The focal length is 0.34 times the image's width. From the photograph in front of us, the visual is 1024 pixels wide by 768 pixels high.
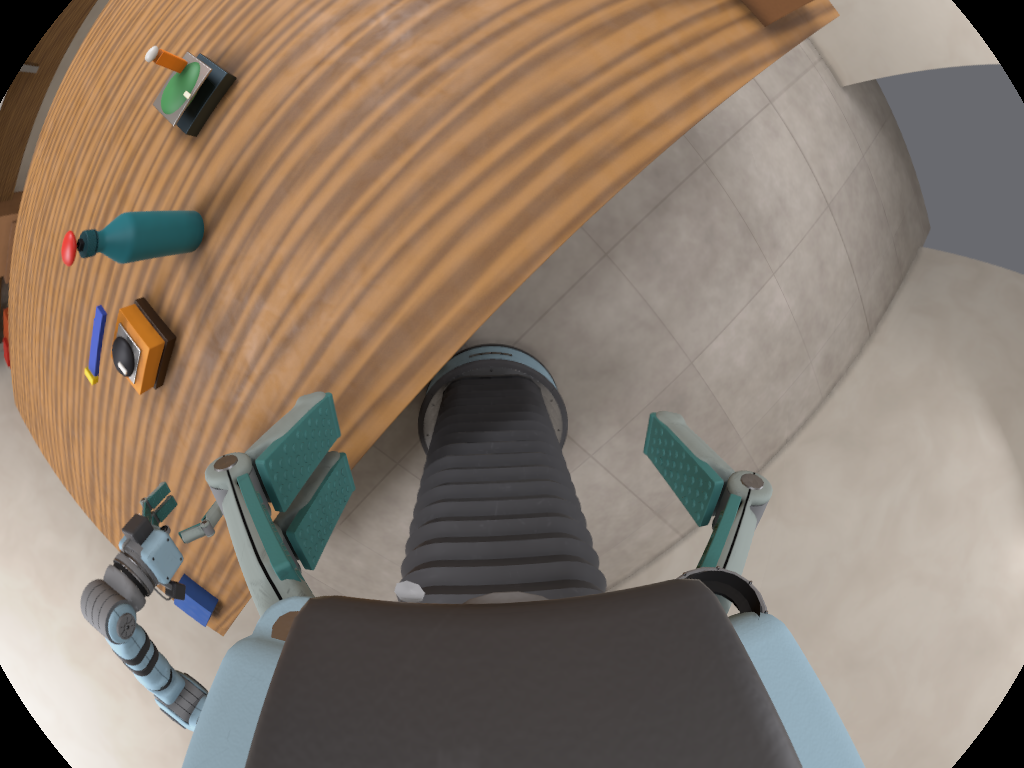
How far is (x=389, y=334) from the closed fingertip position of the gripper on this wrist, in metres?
0.35

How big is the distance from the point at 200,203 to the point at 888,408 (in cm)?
263.4

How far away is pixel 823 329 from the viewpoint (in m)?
1.35

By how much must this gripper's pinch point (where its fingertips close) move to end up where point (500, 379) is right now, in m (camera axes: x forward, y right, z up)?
(0.914, -0.028, 0.035)

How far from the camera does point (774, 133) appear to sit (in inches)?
38.54

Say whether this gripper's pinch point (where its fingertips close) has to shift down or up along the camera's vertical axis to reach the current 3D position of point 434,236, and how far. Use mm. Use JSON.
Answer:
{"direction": "up", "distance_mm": 200}

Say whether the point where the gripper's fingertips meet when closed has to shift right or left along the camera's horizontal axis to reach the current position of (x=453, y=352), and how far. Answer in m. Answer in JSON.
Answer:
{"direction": "left", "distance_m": 0.069}

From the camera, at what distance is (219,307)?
39.3 cm

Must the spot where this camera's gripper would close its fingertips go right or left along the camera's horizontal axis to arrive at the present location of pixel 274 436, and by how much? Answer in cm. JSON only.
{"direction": "left", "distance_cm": 6.3}

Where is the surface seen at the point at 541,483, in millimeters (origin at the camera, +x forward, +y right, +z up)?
(588, 51, -171)

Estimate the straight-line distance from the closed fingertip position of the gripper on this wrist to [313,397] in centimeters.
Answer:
6.9

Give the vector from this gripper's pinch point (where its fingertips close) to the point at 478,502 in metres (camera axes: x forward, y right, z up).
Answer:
(0.410, -0.047, -0.168)

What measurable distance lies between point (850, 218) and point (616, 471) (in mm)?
1929

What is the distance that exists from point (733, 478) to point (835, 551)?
1855 millimetres

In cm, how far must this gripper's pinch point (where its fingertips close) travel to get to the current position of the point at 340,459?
6.1

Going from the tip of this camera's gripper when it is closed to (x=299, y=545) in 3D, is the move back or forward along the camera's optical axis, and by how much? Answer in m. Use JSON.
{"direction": "back", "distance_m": 0.045}

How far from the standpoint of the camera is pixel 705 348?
1.35 meters

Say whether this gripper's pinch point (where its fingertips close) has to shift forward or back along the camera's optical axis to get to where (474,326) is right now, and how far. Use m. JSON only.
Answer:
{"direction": "forward", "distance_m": 0.308}

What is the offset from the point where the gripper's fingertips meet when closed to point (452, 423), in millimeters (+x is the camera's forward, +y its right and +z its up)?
(686, -134, -72)

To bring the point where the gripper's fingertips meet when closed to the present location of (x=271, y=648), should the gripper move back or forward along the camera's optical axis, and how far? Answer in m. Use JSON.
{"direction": "back", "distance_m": 0.102}
